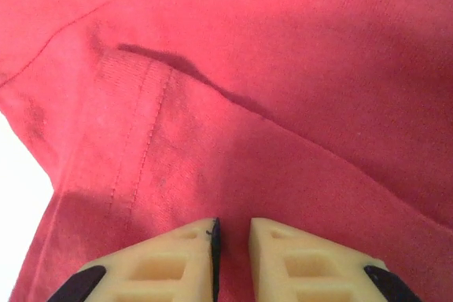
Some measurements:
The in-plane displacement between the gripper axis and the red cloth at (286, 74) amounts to 1.5 cm to the right and 4.4 cm up.
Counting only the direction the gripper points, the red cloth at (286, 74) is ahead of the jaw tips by 1.8 cm.
